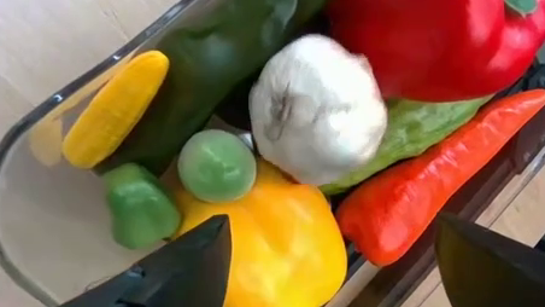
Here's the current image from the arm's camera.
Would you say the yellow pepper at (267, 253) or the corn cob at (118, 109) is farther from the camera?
the yellow pepper
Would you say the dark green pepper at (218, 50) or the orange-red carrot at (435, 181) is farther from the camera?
the orange-red carrot
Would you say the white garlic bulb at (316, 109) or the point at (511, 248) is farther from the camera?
the white garlic bulb at (316, 109)
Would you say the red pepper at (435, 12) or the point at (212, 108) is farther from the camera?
the point at (212, 108)
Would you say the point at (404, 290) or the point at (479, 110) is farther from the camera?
the point at (404, 290)
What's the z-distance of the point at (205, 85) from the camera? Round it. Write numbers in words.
thirteen centimetres
